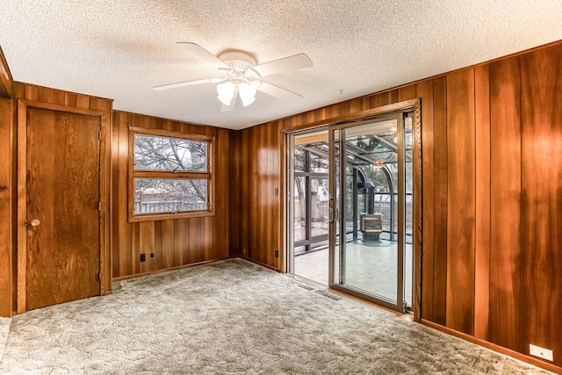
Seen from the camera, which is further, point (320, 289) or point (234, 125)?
point (234, 125)

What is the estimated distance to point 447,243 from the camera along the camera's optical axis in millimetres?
2637

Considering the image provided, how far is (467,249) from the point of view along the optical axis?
2.51m

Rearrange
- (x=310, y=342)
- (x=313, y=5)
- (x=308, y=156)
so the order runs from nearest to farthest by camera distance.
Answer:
(x=313, y=5), (x=310, y=342), (x=308, y=156)

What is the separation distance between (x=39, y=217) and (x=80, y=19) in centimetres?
235

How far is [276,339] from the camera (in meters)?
2.51

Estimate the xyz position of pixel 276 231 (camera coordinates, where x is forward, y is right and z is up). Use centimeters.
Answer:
(456, -8, -72)

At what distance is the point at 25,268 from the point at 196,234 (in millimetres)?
2241

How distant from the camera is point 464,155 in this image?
8.32 ft

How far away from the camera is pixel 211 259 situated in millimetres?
5031

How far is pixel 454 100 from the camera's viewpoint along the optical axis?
2.59 metres

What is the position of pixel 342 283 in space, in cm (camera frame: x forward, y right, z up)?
(370, 81, -127)

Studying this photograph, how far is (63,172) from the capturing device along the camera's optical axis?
322 centimetres

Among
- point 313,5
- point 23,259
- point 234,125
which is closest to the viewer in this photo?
point 313,5

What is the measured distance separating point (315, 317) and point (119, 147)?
11.5ft

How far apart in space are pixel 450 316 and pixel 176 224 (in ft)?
12.8

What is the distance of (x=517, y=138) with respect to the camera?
2.25m

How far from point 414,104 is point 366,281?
7.16 ft

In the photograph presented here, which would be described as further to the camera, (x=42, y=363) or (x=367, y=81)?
(x=367, y=81)

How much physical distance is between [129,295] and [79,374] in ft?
4.96

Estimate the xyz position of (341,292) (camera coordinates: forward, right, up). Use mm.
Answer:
(3611, 781, -1368)

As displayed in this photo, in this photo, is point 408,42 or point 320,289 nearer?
point 408,42

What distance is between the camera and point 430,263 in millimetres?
2754
